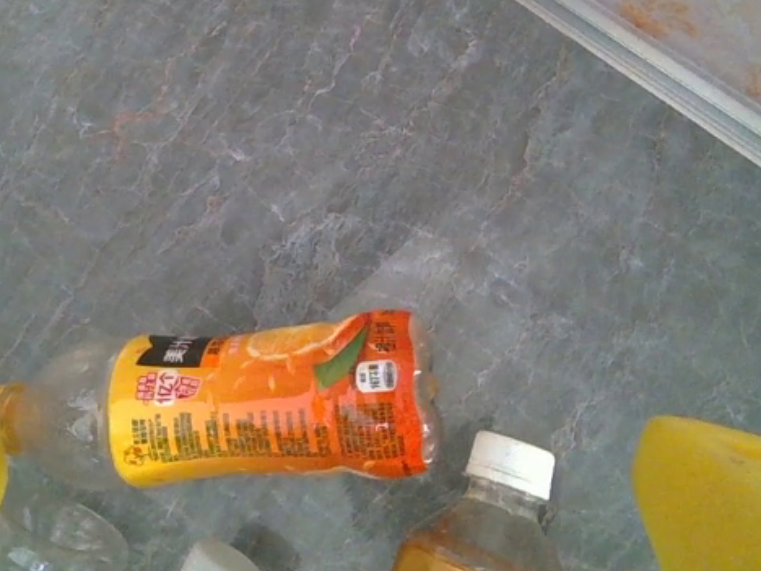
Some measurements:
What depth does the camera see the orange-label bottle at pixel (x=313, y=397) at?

23.4 centimetres

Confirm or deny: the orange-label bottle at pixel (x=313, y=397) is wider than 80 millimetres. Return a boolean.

False

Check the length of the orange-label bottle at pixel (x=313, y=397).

12.3 centimetres

